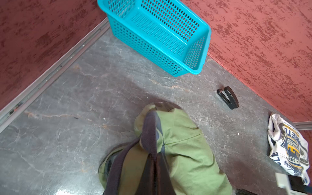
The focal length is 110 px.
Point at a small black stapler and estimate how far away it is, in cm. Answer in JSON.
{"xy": [228, 99], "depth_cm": 49.6}
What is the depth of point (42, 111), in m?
0.264
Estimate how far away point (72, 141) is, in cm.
26.7
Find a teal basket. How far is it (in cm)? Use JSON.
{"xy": [157, 32], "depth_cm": 47.8}
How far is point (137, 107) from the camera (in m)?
0.351
